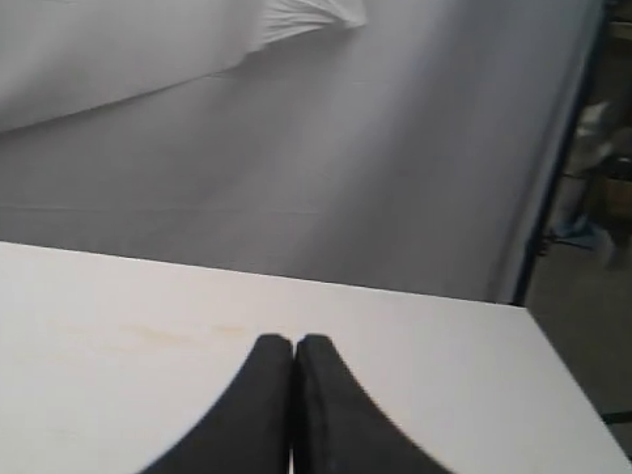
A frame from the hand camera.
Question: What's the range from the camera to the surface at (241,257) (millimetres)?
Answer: 1328 mm, roughly.

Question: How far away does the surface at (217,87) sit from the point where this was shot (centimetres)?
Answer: About 119.2 cm.

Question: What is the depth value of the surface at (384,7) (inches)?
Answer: Somewhere near 44.6 in.

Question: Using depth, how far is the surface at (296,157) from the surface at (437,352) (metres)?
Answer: Roughly 0.687 m in a straight line.

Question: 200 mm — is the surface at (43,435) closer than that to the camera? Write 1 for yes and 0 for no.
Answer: 0

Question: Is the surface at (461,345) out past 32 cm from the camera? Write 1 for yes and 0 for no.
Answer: 1

